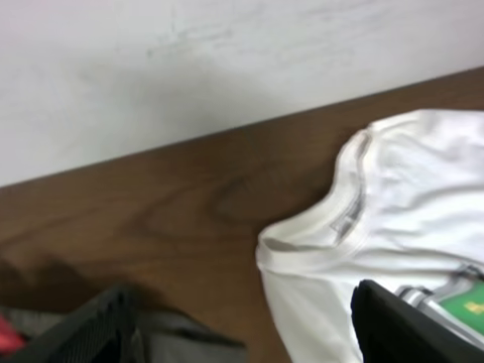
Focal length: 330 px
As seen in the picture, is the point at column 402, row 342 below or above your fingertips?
In the picture, the point at column 402, row 342 is below the fingertips.
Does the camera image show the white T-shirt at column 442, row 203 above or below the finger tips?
In the camera image, the white T-shirt at column 442, row 203 is above the finger tips.
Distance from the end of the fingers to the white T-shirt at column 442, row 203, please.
33.8 centimeters, roughly.
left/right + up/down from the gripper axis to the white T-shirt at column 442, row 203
The gripper should go 21.5 centimeters right and 10.4 centimeters down.
